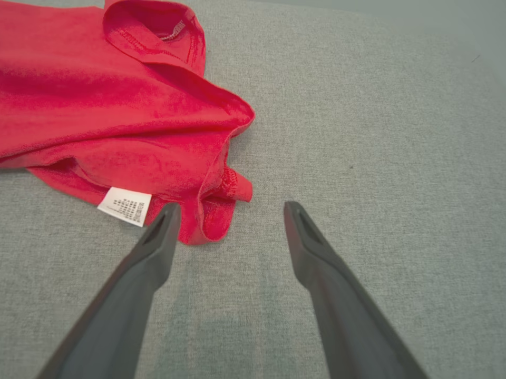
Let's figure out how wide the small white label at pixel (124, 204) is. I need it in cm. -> 1.9 centimeters
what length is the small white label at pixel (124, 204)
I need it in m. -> 0.027 meters
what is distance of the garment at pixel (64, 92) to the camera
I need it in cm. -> 18.5 centimeters
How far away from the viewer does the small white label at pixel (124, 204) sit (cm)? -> 16.1 centimeters
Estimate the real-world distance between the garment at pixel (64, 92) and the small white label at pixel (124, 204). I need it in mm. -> 99 millimeters
